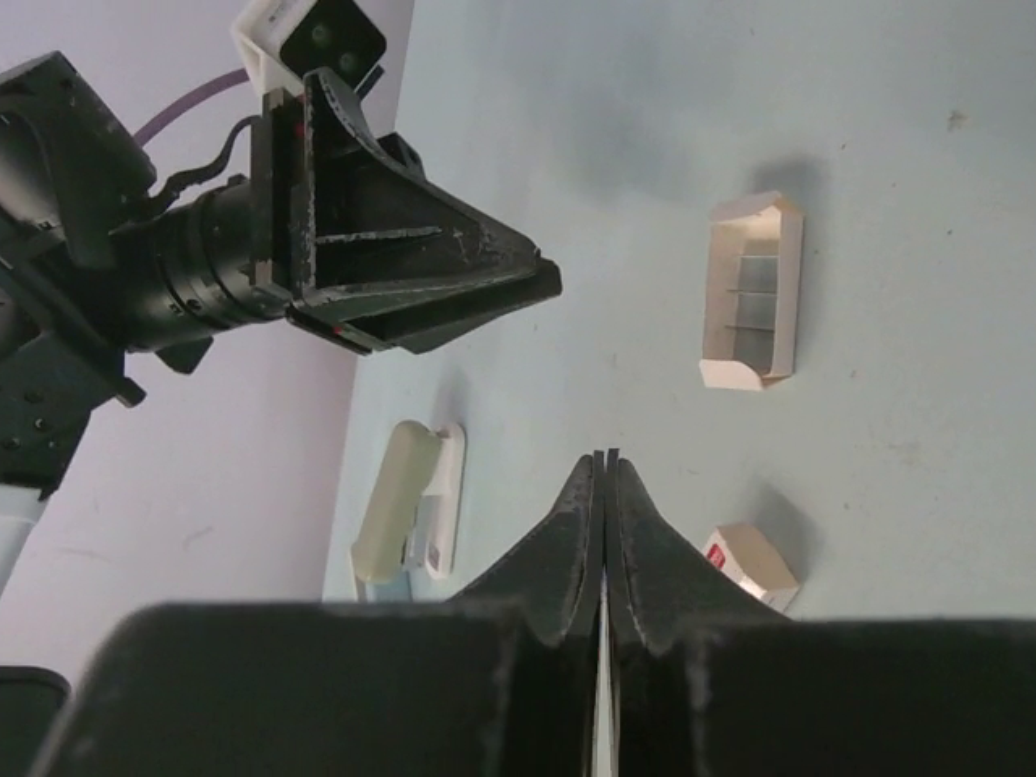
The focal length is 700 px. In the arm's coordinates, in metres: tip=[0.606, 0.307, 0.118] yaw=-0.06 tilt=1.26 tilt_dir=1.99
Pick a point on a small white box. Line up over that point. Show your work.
Small white box: pixel (737, 551)
Going straight down, the gripper lands at: (879, 468)
Offset right in the picture ≈ -0.043 m
Offset up in the picture ≈ -0.028 m
Picture right, in the arm's axes = (cos(yaw), sin(yaw)) = (cos(-0.06), sin(-0.06)) = (0.998, -0.060)
Picture up, in the arm's axes = (-sin(yaw), cos(yaw)) = (0.060, 0.998)
Move = offset right · picture right + offset up · picture up = -0.043 · (0.998, -0.060) + (-0.028) · (0.060, 0.998) = (-0.045, -0.025) m
New position = tip + move = (0.606, 0.307) + (-0.045, -0.025) = (0.561, 0.282) m
Length of the move = √((-0.045)² + (-0.025)²) = 0.051 m
Lined up already (within 0.02 m)? 0.051 ≥ 0.02, so no
